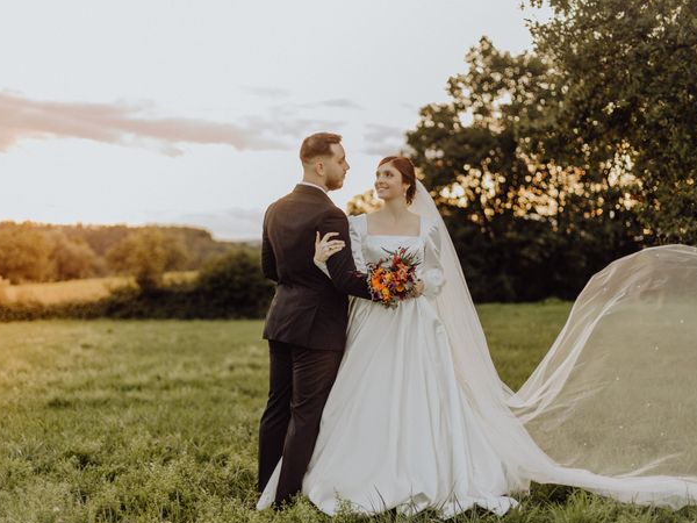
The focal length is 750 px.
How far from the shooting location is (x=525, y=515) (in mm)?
5458

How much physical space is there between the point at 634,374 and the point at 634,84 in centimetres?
474

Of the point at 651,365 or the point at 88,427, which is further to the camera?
the point at 88,427

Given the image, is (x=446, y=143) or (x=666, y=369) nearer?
(x=666, y=369)

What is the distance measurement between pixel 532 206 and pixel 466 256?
13.7 feet

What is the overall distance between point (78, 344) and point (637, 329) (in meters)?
14.4

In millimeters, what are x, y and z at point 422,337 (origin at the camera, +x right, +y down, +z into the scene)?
(589, 608, 5960)

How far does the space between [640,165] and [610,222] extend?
2488 centimetres

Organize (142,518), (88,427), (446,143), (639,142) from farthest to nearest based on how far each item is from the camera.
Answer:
1. (446,143)
2. (639,142)
3. (88,427)
4. (142,518)

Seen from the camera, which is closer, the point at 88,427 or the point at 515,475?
the point at 515,475

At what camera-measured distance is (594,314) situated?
22.3 feet

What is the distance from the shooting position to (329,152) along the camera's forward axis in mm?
5784

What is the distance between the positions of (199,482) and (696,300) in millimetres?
4584

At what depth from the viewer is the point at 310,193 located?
18.9ft

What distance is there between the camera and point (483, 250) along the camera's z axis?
3740cm

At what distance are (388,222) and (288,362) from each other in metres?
1.41

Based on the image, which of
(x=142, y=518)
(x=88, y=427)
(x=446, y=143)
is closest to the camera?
(x=142, y=518)

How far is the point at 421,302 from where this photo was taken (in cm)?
606

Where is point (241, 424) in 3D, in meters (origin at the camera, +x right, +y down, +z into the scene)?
(-1.29, 1.96, 8.94)

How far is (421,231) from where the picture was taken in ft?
20.2

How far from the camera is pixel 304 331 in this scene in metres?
5.72

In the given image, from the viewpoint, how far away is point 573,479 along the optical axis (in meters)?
6.01

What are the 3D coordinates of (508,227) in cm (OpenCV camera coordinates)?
(800, -172, 3742)
